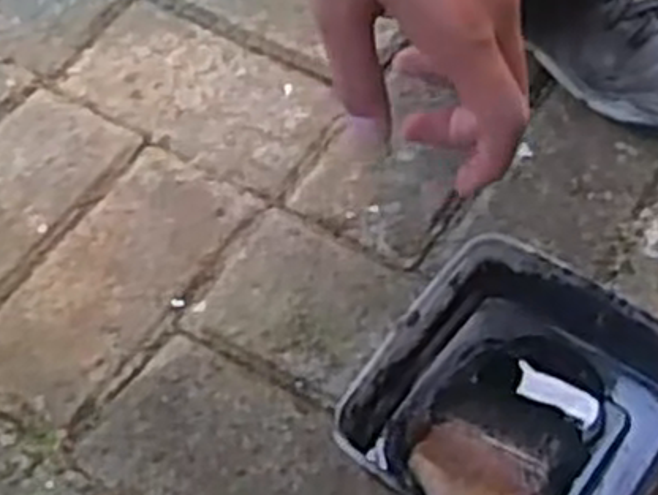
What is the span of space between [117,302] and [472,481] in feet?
0.908

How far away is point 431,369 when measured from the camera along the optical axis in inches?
26.22

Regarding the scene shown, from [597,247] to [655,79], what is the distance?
0.117 meters

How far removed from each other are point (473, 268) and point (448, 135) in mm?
212

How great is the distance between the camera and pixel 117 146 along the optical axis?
0.804 meters

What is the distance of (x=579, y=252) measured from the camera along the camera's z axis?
701 mm

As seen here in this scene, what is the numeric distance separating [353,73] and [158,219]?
14.47 inches

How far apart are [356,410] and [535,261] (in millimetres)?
133

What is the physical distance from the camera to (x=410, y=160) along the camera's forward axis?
0.761 m

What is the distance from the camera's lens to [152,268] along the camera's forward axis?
740 mm

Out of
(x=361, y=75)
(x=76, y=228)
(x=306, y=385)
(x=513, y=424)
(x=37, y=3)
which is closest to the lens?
(x=361, y=75)

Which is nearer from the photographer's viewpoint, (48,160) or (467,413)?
(467,413)

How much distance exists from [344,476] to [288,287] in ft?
0.446

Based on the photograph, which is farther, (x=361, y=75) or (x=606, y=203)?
(x=606, y=203)

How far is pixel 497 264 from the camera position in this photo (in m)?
0.652

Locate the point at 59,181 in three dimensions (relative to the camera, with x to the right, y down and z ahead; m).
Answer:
(-0.184, -0.045, 0.787)

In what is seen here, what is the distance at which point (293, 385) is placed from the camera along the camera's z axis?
26.74 inches

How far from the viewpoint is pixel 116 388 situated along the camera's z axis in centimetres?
69.2

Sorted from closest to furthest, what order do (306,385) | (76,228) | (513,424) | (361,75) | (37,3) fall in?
(361,75) < (513,424) < (306,385) < (76,228) < (37,3)

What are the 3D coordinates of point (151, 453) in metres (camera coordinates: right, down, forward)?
(-0.103, 0.120, 0.662)

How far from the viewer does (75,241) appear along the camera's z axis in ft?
2.495

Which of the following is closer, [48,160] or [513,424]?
[513,424]

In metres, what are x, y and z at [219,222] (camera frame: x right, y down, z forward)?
(-0.073, -0.017, 0.756)
